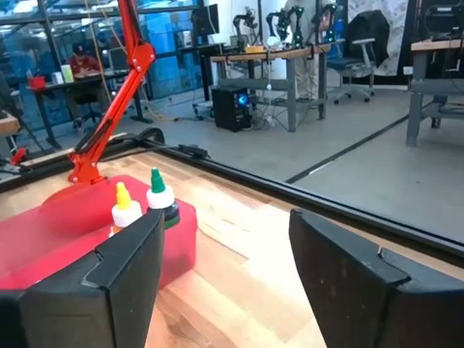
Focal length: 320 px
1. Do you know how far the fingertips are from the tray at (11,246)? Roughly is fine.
15 in
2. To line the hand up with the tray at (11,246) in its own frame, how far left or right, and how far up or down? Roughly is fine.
10 in left and 6 in down
